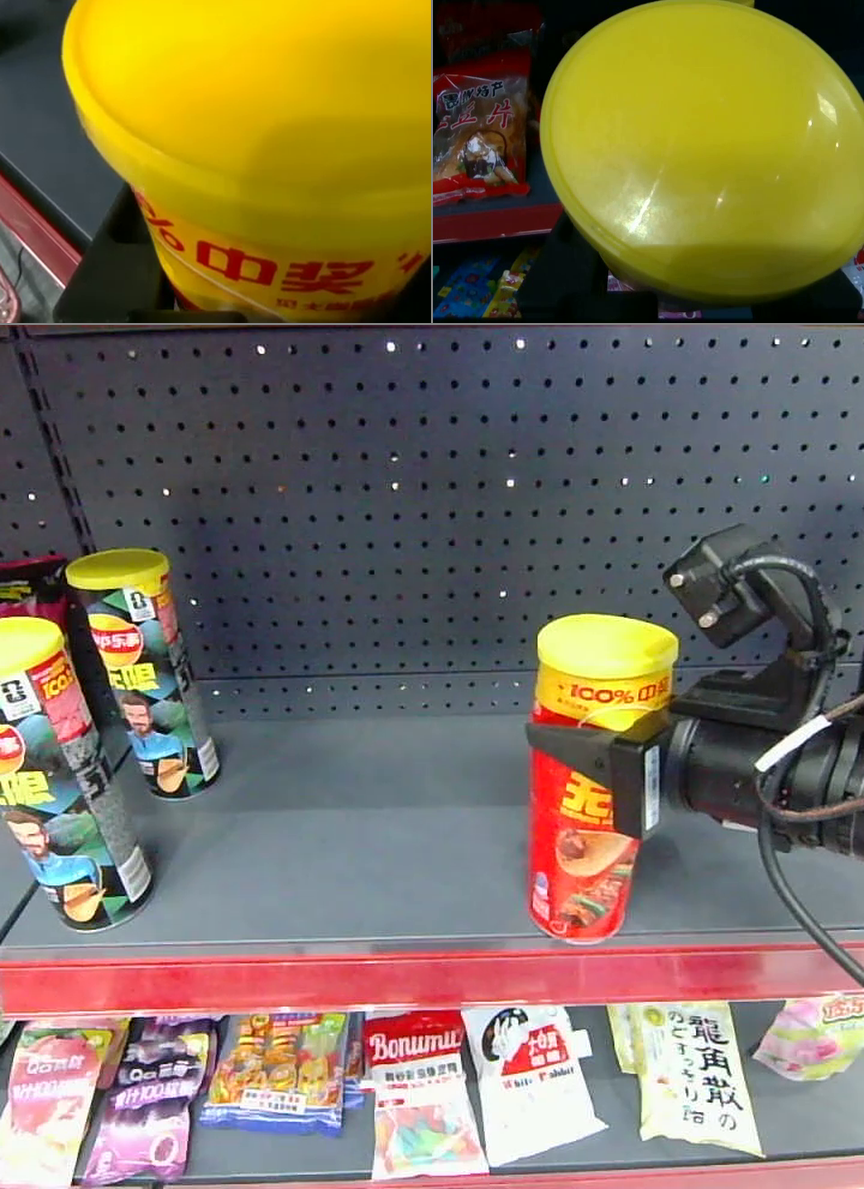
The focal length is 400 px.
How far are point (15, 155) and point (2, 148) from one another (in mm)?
12

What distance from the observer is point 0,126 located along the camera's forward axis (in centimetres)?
31.0

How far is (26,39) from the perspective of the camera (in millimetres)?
364

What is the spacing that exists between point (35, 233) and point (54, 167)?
0.047 metres

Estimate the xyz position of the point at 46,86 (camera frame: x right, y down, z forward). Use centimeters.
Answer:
(-13.8, -6.2, 33.4)

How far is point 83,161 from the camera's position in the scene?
29.4cm

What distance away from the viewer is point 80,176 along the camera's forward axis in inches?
11.28

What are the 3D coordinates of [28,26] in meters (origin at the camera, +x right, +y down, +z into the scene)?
(-0.173, -0.126, 0.374)

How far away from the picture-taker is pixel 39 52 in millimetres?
356

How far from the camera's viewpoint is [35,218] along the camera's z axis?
27.9cm

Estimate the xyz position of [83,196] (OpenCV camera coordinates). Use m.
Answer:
(-0.088, 0.024, 0.277)

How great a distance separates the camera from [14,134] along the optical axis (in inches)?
12.04

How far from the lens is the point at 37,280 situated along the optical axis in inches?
46.42

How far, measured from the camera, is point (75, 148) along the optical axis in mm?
300
